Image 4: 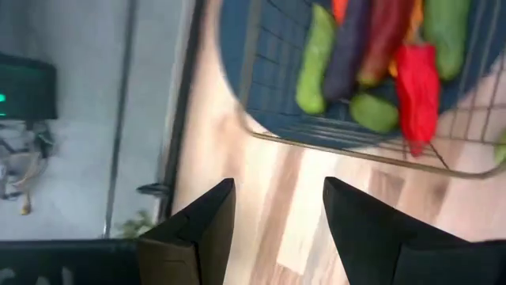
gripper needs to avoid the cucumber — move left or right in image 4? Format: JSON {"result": "left"}
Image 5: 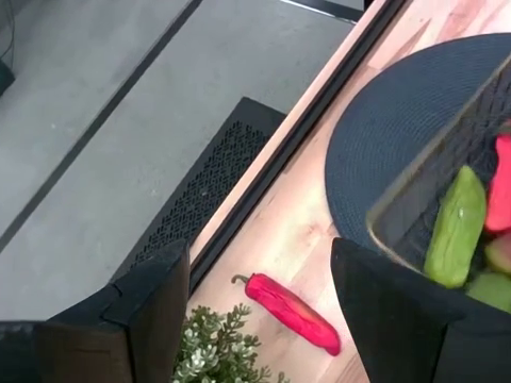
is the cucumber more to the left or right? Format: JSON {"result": "right"}
